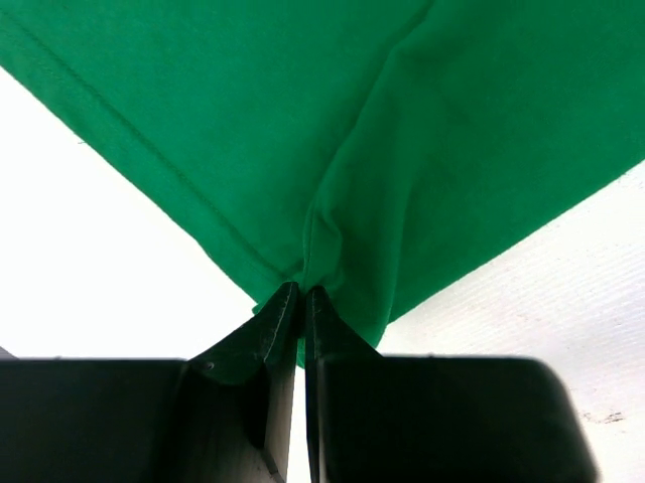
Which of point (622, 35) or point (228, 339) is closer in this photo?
point (228, 339)

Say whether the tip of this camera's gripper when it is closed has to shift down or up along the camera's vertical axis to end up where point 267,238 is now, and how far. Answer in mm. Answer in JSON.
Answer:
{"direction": "up", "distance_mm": 21}

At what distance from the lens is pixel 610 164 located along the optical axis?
0.130 meters

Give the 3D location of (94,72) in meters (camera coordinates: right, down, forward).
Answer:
(-0.088, -0.069, 0.152)

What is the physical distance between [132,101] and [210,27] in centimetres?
4.5

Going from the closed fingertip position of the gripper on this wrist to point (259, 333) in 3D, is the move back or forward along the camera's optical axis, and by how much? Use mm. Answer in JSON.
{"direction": "back", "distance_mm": 55}

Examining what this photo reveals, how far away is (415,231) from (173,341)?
151mm

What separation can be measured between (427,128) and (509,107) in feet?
0.087

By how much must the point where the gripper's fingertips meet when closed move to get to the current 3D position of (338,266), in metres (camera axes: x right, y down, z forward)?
(0.013, -0.010, 0.008)

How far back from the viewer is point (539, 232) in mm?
149

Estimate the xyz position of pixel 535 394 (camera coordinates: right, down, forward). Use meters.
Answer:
(0.018, 0.012, 0.033)

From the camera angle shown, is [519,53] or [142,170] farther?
[142,170]

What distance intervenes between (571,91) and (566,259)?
64 mm

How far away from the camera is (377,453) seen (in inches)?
1.17

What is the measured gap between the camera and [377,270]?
15.9 centimetres

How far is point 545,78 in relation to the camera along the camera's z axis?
0.122 meters

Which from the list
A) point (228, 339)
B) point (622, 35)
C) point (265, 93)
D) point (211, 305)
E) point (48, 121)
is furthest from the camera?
point (211, 305)

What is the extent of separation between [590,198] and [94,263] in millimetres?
226

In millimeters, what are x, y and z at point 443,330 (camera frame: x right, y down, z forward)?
(58, 38, 182)

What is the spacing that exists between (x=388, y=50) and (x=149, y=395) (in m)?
0.129

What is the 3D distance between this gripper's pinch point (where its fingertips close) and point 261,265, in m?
0.039

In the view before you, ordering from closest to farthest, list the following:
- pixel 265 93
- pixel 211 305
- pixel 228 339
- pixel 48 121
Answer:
pixel 228 339
pixel 265 93
pixel 48 121
pixel 211 305

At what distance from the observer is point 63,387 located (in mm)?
32

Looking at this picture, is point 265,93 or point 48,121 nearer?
point 265,93

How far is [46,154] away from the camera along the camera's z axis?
17.6 cm

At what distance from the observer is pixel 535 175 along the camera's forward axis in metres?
0.137

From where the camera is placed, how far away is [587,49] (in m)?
0.116
